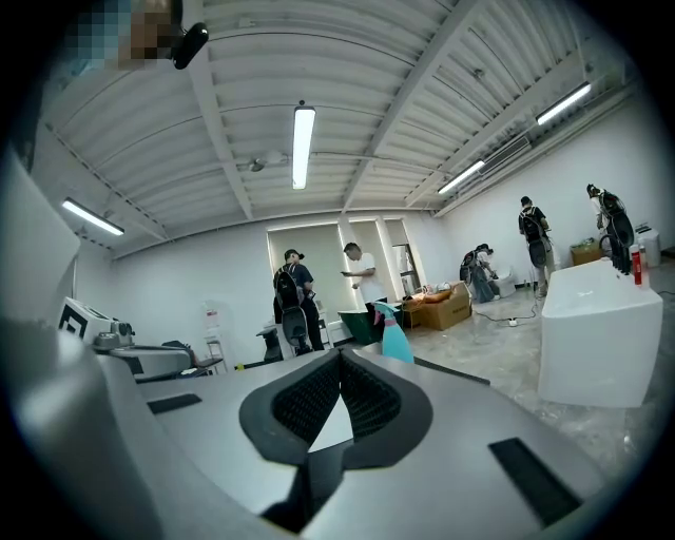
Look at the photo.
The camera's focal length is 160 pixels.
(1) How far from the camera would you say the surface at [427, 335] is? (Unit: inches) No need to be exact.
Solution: 90 in
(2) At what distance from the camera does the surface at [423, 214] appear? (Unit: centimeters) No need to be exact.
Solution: 429 cm
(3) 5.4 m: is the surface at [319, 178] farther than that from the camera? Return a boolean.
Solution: False
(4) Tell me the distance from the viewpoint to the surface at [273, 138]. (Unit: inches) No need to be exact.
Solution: 61 in
